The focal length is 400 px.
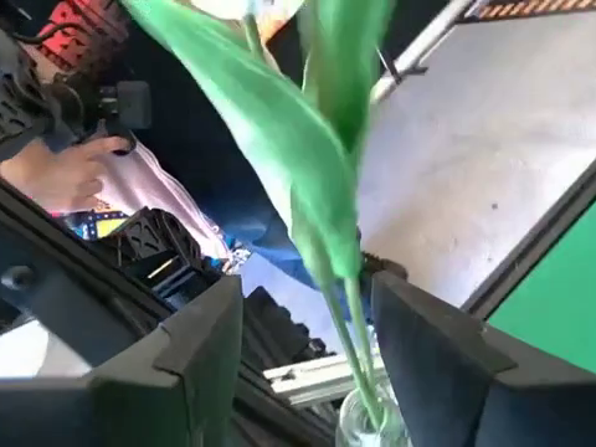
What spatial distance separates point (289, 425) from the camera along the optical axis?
0.215m

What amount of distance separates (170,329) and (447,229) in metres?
1.476

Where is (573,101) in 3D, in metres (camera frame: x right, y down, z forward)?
(0.975, -0.436, 1.498)

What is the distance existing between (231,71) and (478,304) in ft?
0.943

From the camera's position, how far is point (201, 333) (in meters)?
0.068

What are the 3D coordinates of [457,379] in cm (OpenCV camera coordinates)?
(2.7, 2.6, 7.0)

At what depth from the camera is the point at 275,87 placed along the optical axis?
101mm

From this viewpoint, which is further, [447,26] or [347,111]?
[447,26]

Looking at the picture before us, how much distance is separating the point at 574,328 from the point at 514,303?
0.128 feet

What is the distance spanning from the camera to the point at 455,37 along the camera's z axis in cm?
227.0

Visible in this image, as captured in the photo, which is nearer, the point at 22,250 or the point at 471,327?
the point at 471,327

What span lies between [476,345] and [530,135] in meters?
1.684

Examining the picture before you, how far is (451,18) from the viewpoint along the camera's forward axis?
7.807 ft

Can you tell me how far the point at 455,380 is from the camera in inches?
2.80

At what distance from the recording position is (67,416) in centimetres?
3.4

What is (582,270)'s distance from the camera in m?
0.297

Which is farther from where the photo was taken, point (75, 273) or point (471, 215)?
point (471, 215)
